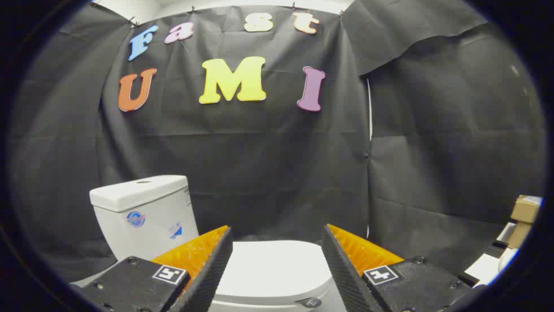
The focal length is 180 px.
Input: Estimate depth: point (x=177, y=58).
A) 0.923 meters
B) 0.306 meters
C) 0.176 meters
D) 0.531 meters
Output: A) 0.923 meters
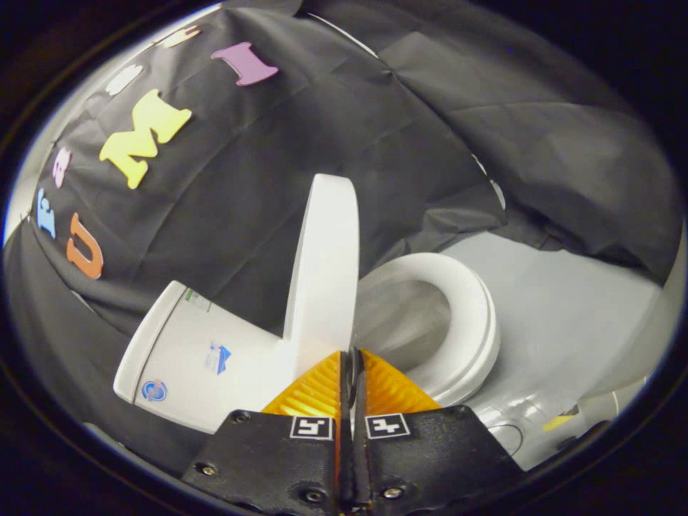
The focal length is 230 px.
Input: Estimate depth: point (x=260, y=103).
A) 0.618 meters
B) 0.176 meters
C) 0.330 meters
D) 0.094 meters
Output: A) 0.618 meters
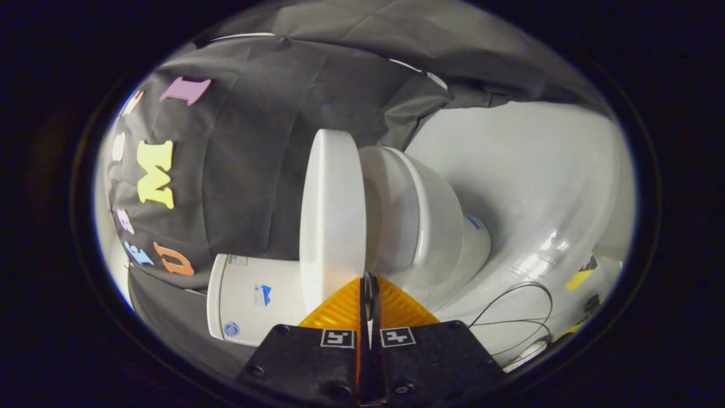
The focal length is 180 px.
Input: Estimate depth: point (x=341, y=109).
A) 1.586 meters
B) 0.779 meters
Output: B) 0.779 meters
